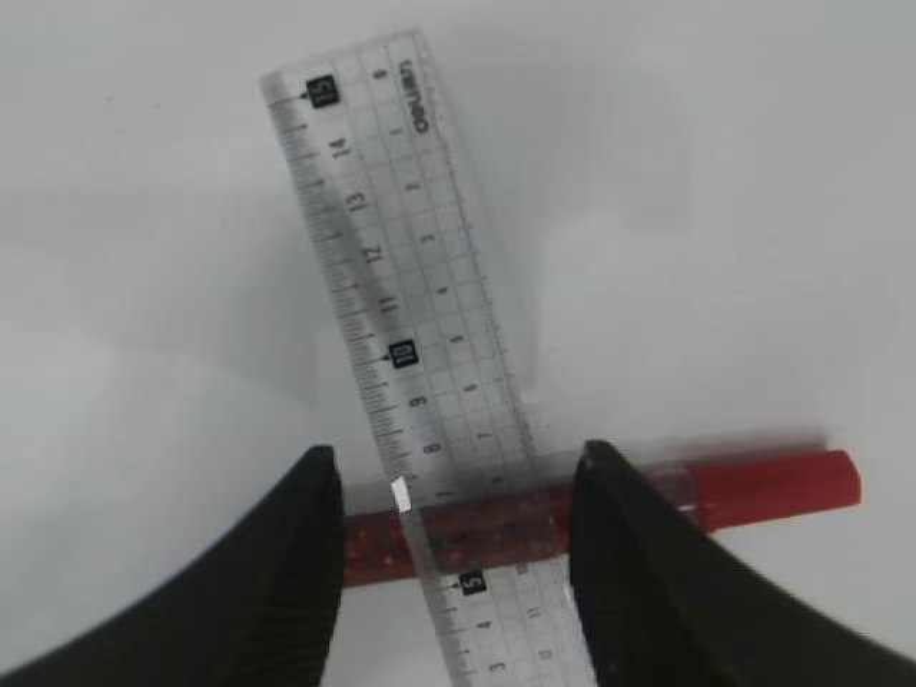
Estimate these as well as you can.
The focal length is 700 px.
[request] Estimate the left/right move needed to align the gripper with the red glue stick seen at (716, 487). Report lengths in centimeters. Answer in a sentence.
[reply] I need to move sideways to line up with the red glue stick seen at (716, 487), and the move is 5.4 centimeters to the right.
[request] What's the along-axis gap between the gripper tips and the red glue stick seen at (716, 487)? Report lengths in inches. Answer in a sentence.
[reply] Projected onto the approach axis, the distance from the fingertips to the red glue stick seen at (716, 487) comes to 0.7 inches.
